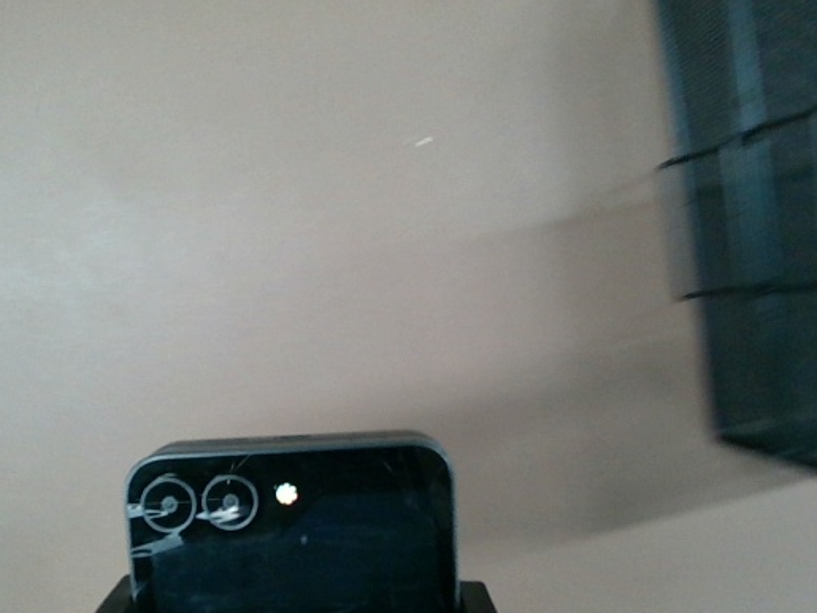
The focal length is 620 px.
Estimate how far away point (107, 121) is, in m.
0.364
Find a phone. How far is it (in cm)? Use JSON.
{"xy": [294, 580], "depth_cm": 13.3}
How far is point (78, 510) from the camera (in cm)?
38.5
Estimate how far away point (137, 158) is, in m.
0.368
